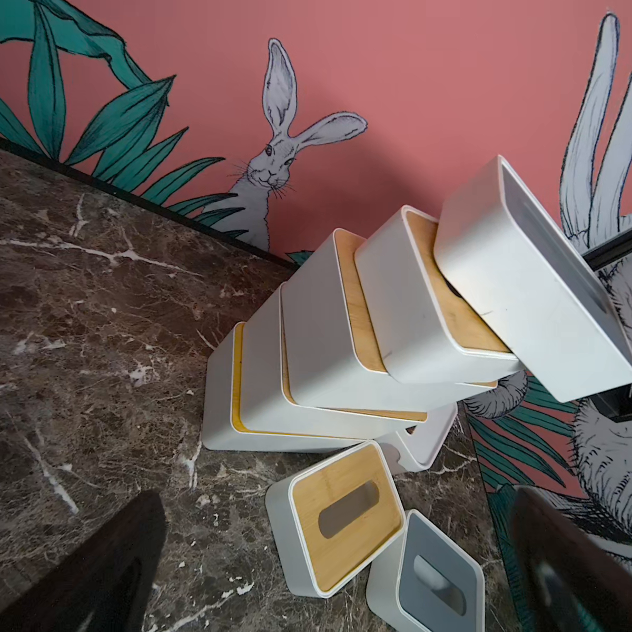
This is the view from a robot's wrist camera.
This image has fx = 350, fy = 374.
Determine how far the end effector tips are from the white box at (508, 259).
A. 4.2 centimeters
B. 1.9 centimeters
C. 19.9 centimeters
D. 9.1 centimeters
C.
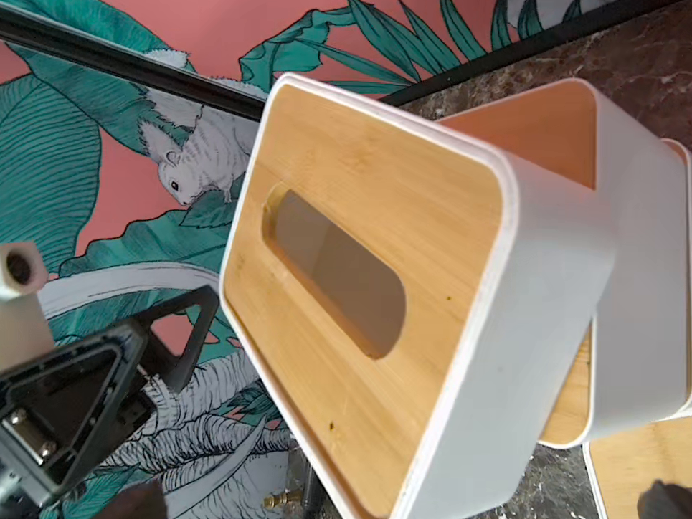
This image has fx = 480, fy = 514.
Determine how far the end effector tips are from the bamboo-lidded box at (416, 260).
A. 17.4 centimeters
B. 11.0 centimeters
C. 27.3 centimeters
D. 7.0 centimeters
D.
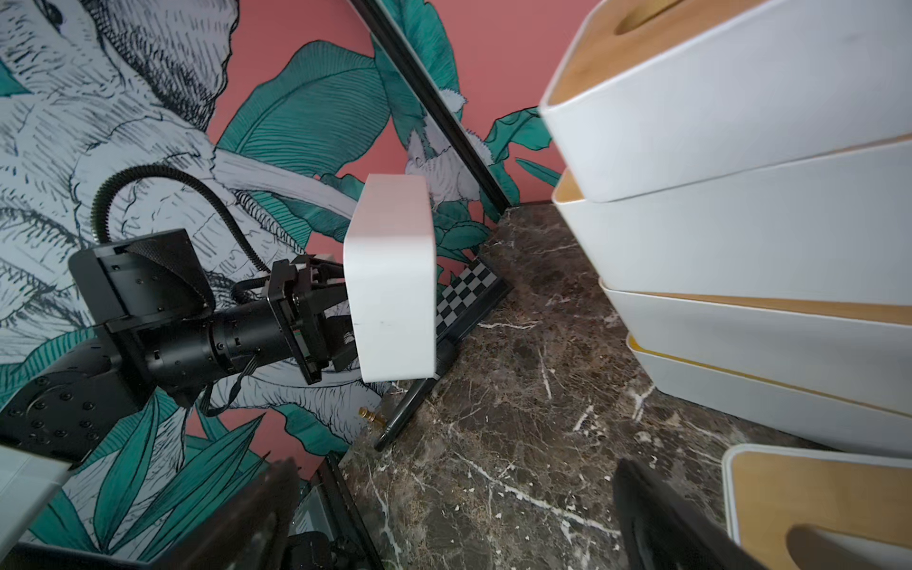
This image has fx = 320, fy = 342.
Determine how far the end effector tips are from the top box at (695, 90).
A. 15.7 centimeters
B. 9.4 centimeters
A.
